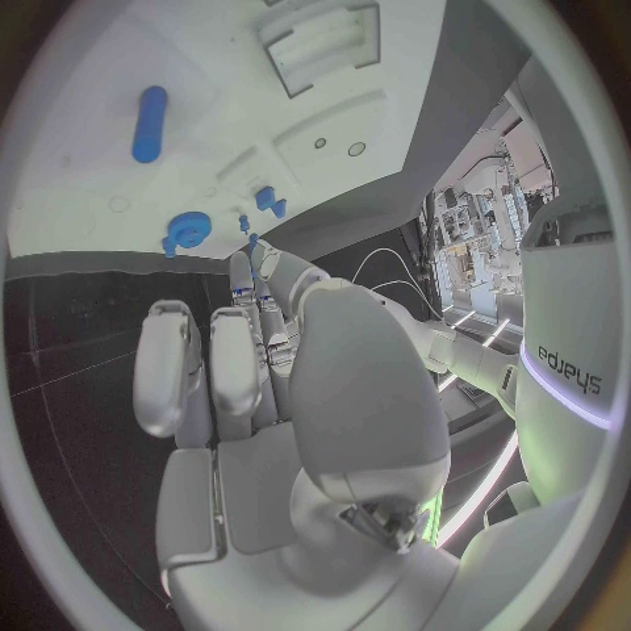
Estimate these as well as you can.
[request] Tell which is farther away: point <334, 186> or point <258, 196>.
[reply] point <334, 186>
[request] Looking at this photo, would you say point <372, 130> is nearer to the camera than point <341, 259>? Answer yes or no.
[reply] yes
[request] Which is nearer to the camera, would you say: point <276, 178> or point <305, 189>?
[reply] point <276, 178>
